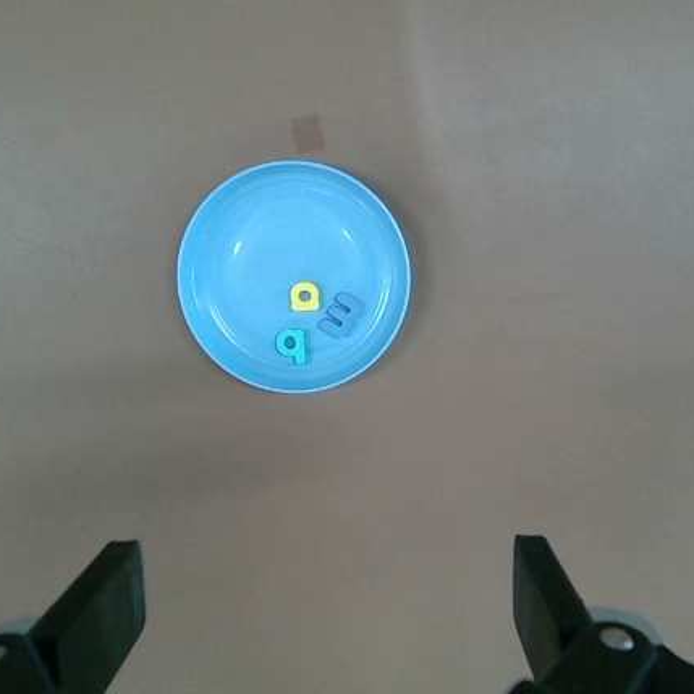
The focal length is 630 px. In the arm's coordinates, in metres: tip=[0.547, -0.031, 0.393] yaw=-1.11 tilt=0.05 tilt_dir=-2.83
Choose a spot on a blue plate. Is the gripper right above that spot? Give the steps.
Blue plate: pixel (296, 275)
Spot straight below the gripper: (362, 322)
Offset right in the picture ≈ -0.057 m
Offset up in the picture ≈ 0.043 m
Picture right, in the arm's axes = (cos(yaw), sin(yaw)) = (cos(-1.11), sin(-1.11)) = (0.445, -0.896)
Picture up, in the arm's axes = (-sin(yaw), cos(yaw)) = (0.896, 0.445)
Move = offset right × picture right + offset up × picture up = -0.057 × (0.445, -0.896) + 0.043 × (0.896, 0.445) = (0.013, 0.070) m
Goal = tip + move = (0.547, -0.031) + (0.013, 0.070) = (0.560, 0.039) m
Distance to move = √(0.013² + 0.070²) = 0.071 m
Lined up (within 0.02 m)? 0.071 ≥ 0.02, so no
